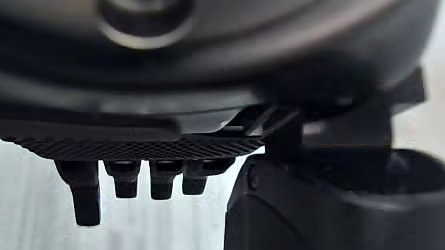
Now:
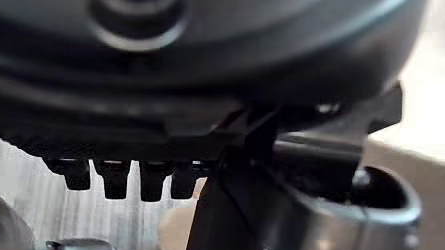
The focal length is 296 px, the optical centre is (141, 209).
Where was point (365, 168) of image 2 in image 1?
on the gripper
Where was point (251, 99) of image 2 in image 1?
on the gripper
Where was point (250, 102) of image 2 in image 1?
on the gripper
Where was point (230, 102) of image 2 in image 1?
on the gripper
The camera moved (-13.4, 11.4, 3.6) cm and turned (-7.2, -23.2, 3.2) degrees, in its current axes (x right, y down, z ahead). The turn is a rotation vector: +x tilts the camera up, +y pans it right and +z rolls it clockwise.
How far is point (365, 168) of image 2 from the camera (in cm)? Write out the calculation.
Same point in image 1: it moves with the camera, so can't triangulate
Estimated depth ≈ 5.2 cm
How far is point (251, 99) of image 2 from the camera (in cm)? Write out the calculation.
Same point in image 1: it moves with the camera, so can't triangulate
Estimated depth ≈ 5.0 cm
